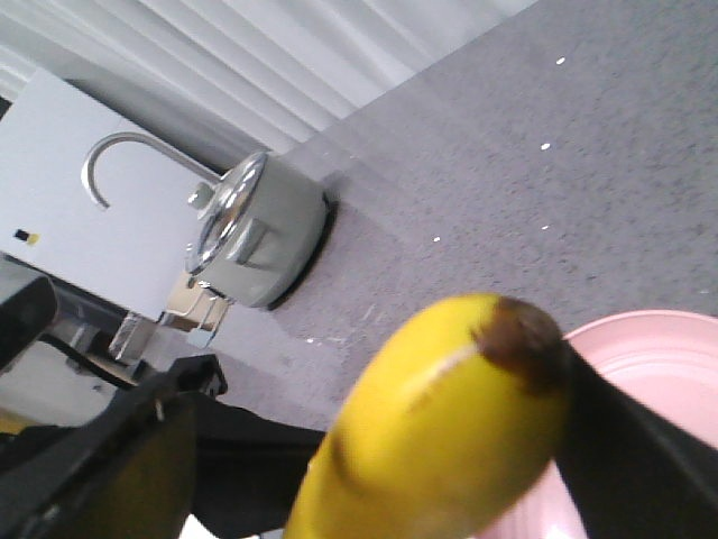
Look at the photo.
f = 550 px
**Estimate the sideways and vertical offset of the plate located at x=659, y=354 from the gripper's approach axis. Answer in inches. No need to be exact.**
Aligning the claw with the plate located at x=659, y=354 in gripper coordinates takes 6in to the right and 3in down.

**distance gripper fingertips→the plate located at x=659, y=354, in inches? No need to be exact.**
Right now, the plate located at x=659, y=354 is 10in from the gripper tips.

